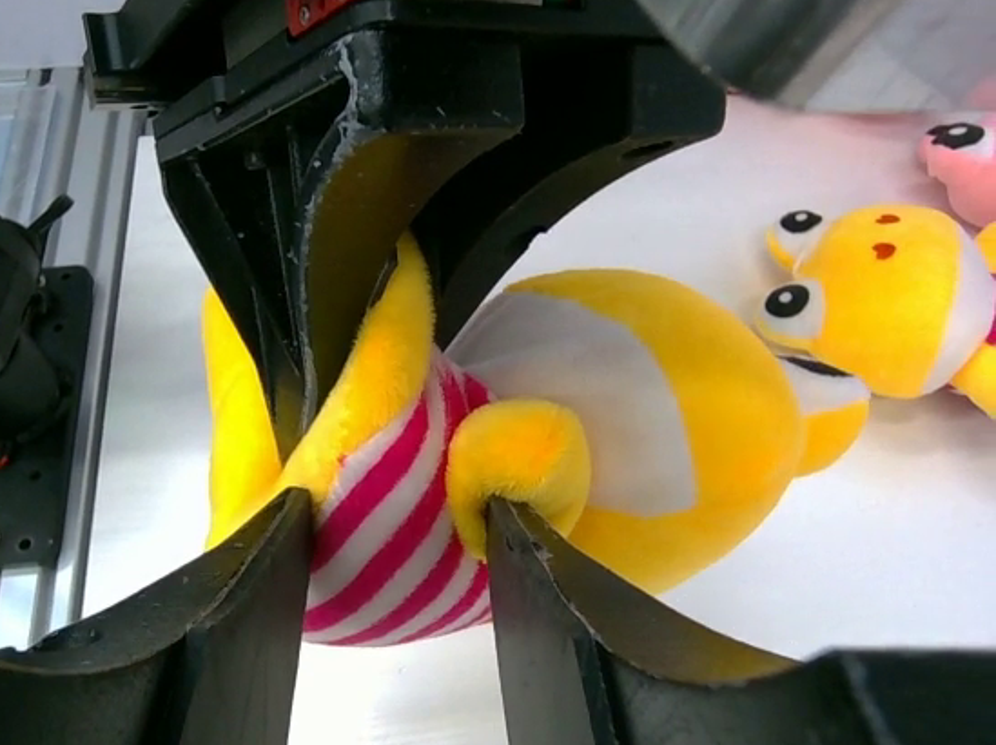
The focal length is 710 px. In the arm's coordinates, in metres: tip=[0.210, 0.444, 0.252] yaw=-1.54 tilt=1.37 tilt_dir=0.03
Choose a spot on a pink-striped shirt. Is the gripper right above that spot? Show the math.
Pink-striped shirt: pixel (398, 579)
Where the gripper would land: (396, 666)
Gap right in the image ≈ 0.000 m
Gap up in the image ≈ -0.017 m, ignoring height (the point only appears above the landing spot because of the viewpoint)
Image right, in the arm's axes = (cos(yaw), sin(yaw)) = (cos(-1.54), sin(-1.54)) = (0.031, -1.000)
Image up, in the arm's axes = (-sin(yaw), cos(yaw)) = (1.000, 0.031)
Move = gap right × image right + gap up × image up = 0.000 × (0.031, -1.000) + (-0.017) × (1.000, 0.031) = (-0.017, -0.001) m
Goal = tip + move = (0.210, 0.444) + (-0.017, -0.001) = (0.193, 0.443) m
Length of the move = √((-0.017)² + (-0.001)²) = 0.017 m
Lined up (within 0.02 m)? 0.017 < 0.02, so yes
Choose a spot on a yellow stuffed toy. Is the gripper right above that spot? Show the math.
Yellow stuffed toy: pixel (889, 296)
Where the gripper would land: (396, 666)
Gap right in the image ≈ 0.257 m
Gap up in the image ≈ 0.171 m
Image right, in the arm's axes = (cos(yaw), sin(yaw)) = (cos(-1.54), sin(-1.54)) = (0.031, -1.000)
Image up, in the arm's axes = (-sin(yaw), cos(yaw)) = (1.000, 0.031)
Move = gap right × image right + gap up × image up = 0.257 × (0.031, -1.000) + 0.171 × (1.000, 0.031) = (0.179, -0.252) m
Goal = tip + move = (0.210, 0.444) + (0.179, -0.252) = (0.389, 0.192) m
Length of the move = √(0.179² + (-0.252)²) = 0.309 m
Lined up (within 0.02 m)? 0.309 ≥ 0.02, so no
